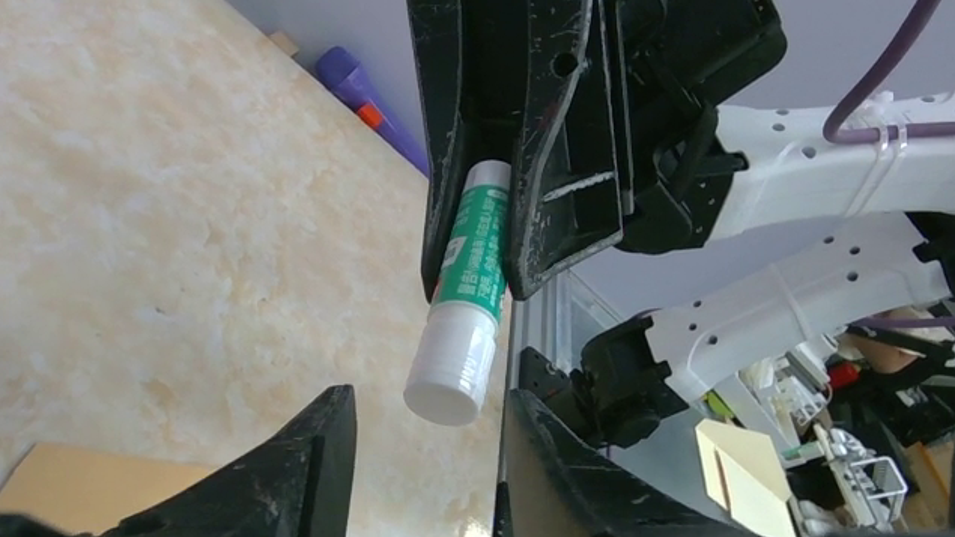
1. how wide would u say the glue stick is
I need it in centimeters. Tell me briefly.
roughly 1.7 cm
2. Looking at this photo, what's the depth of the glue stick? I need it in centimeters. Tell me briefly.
Somewhere near 15.5 cm.
